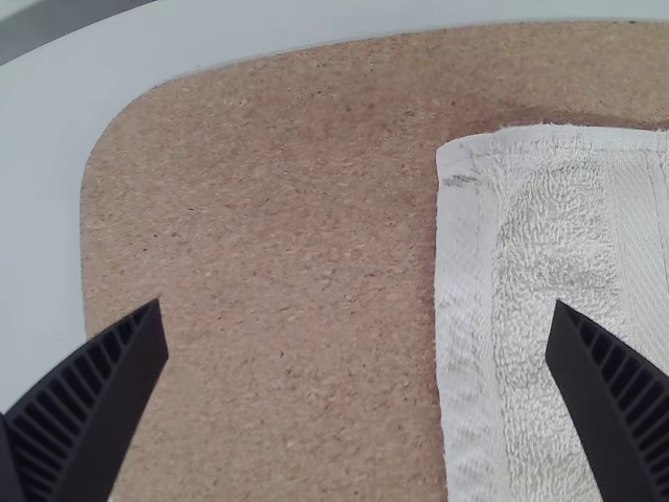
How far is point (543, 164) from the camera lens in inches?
6.98

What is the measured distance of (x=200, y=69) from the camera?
19.6 centimetres

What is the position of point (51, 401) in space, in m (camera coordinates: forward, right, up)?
(0.084, -0.054, -0.024)

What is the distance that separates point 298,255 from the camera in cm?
17.6

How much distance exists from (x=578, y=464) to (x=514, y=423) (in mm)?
26

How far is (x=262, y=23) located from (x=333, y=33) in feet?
0.09

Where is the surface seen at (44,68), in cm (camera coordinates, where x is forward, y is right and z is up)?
(20.2, -13.8, 8.4)

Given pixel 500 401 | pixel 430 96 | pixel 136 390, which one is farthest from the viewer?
pixel 430 96

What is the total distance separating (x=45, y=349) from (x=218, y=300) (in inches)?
2.84

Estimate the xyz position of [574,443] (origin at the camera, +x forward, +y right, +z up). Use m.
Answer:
(0.158, 0.066, -0.056)

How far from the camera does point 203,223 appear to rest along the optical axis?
18.0 cm

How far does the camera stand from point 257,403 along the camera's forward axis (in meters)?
0.17

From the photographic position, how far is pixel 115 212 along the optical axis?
0.18 meters

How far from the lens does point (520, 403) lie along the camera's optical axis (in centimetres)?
16.2

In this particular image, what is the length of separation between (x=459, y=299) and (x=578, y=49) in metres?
0.11

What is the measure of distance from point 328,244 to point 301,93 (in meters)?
0.05

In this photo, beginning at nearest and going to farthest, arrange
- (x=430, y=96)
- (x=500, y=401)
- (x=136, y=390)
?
(x=136, y=390) → (x=500, y=401) → (x=430, y=96)

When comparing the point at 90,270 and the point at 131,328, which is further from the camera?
the point at 90,270

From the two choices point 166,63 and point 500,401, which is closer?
point 500,401

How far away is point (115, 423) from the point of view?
0.325 feet

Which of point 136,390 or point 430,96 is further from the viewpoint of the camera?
point 430,96

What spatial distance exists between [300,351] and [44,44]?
0.18 m

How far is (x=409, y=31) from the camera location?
0.19m
